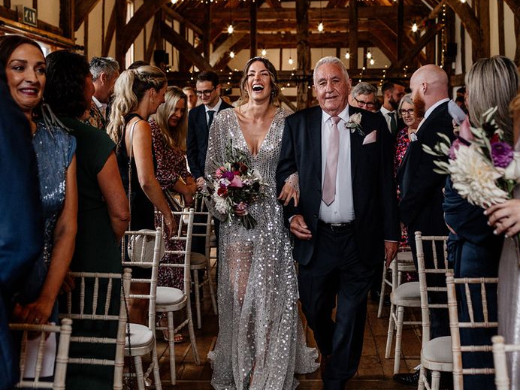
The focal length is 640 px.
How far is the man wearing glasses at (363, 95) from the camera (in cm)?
621.3
